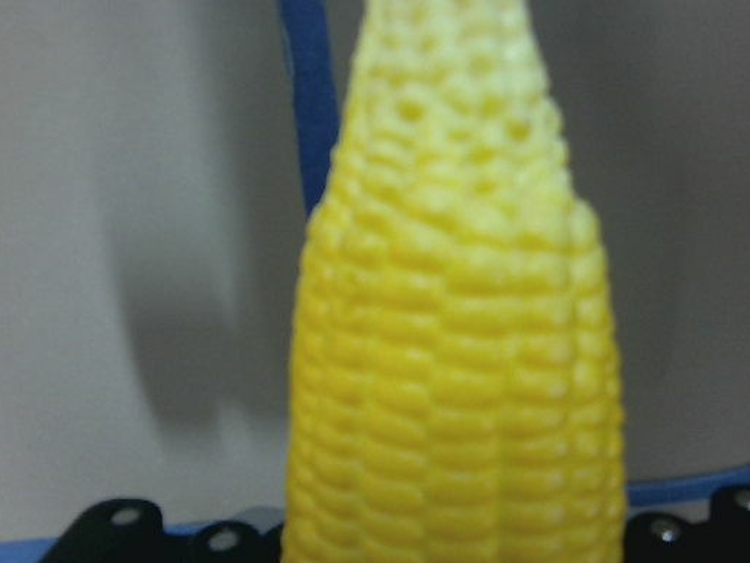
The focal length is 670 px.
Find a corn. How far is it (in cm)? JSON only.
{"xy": [456, 424], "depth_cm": 9.4}
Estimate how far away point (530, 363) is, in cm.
9.5
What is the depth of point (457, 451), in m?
0.094
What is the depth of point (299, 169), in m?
0.153
